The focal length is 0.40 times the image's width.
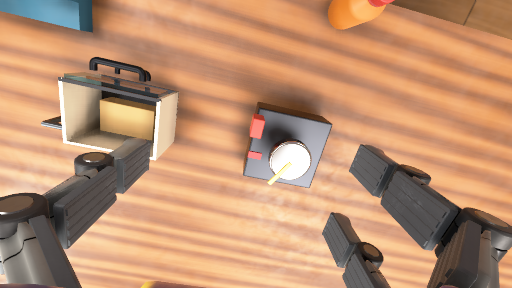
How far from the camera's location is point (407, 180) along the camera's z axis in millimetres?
99

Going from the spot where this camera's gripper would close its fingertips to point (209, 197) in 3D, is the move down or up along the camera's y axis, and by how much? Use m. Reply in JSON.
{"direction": "down", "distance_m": 0.099}

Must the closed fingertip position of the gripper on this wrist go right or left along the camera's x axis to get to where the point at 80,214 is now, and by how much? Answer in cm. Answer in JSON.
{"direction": "left", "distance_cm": 6.2}

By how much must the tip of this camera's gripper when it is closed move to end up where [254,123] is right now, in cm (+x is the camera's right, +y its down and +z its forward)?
(0.2, -5.1, 17.8)

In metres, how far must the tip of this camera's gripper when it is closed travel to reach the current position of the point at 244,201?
0.362

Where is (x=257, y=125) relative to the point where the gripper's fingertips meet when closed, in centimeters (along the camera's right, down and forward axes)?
(0.7, -4.8, 17.9)

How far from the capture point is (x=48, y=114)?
410 millimetres

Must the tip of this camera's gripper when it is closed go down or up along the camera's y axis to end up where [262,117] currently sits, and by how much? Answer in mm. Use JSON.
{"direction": "up", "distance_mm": 61}

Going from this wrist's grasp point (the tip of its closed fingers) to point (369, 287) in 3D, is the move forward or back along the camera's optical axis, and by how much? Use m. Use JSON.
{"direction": "back", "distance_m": 0.038}

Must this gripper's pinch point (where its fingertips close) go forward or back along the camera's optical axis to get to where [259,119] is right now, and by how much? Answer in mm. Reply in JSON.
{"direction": "forward", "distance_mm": 177}

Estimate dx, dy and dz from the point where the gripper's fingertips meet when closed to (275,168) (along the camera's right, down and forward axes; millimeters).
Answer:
(36, 19, 200)

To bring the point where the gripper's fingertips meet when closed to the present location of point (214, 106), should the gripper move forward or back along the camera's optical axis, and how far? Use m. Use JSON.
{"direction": "forward", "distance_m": 0.268}

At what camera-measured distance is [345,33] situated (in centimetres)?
37.5

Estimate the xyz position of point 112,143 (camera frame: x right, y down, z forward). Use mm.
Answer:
(-239, -1, 362)

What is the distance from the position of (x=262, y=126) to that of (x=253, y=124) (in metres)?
0.014

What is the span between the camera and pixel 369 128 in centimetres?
43.7

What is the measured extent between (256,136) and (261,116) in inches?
1.38

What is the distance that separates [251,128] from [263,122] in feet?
0.066

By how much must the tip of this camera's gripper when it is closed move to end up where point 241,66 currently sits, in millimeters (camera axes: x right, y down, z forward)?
(-21, -159, 244)

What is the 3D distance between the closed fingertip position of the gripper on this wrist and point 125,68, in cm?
28.2
